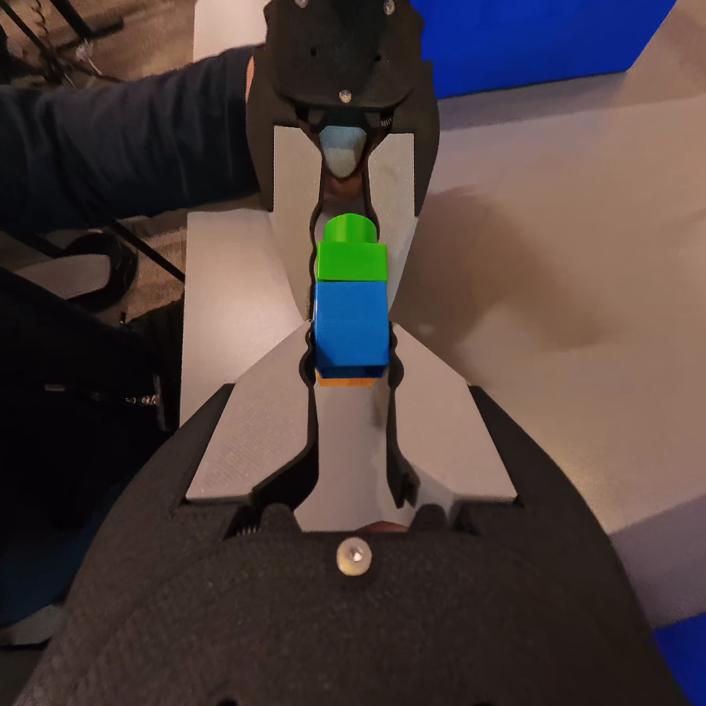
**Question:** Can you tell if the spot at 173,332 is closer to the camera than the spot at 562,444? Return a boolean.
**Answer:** False

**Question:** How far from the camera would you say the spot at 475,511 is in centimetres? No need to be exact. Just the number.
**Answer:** 6

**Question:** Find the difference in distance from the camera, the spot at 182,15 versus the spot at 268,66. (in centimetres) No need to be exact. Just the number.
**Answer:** 178

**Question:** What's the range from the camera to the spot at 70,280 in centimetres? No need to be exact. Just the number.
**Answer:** 47

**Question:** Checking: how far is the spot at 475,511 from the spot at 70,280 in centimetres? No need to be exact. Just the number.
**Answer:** 65

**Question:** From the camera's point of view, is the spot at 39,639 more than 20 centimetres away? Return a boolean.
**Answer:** True

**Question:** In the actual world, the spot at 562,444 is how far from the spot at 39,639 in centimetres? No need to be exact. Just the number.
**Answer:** 70

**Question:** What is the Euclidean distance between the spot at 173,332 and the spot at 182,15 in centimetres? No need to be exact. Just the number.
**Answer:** 274

